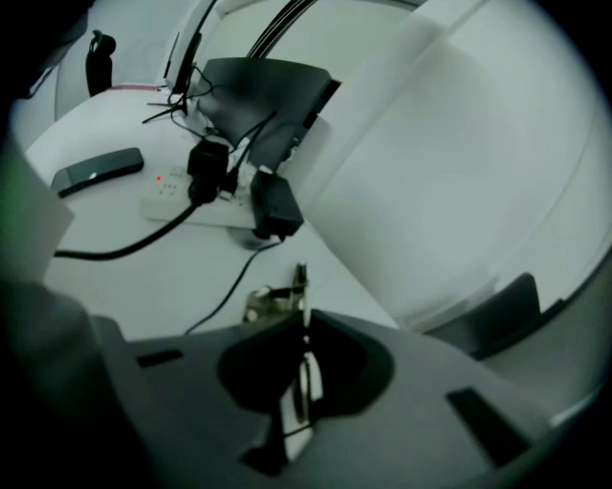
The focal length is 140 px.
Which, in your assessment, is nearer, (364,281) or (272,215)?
(272,215)

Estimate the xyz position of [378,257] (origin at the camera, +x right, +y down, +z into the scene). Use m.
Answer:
(0.162, 0.036, 0.315)

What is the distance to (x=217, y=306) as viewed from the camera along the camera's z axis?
0.116 meters

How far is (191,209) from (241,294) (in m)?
0.095

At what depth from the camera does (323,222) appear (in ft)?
1.190

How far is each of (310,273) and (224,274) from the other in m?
0.117

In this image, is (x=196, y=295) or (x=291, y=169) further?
(x=291, y=169)

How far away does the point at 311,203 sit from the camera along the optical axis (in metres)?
0.362

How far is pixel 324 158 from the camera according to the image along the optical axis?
288mm

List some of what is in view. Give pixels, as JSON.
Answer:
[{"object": "metal clip", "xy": [273, 300]}]

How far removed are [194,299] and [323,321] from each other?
0.382 ft

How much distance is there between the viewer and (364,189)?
0.941 feet

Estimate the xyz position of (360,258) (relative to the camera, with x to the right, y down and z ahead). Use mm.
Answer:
(126, 40, 340)

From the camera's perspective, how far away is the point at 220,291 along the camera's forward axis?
0.413ft

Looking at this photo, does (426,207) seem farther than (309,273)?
Yes

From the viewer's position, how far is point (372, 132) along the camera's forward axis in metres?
0.239

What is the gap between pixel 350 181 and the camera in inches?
11.73

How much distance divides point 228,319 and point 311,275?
0.125 meters
